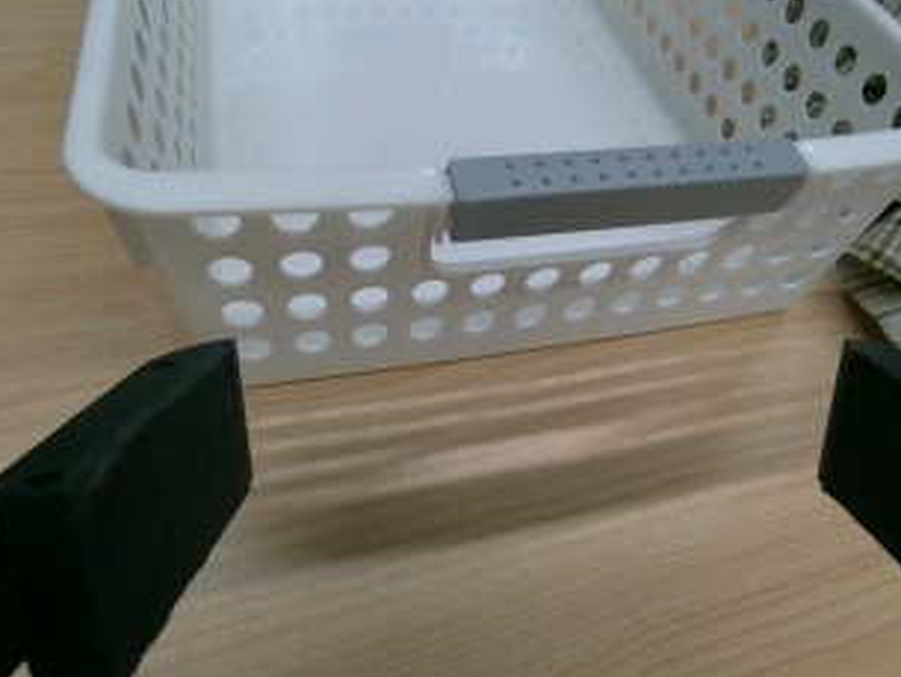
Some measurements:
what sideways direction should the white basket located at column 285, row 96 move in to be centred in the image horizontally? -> right
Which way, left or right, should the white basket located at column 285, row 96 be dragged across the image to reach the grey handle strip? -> right
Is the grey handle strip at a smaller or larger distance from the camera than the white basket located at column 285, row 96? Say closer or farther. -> closer
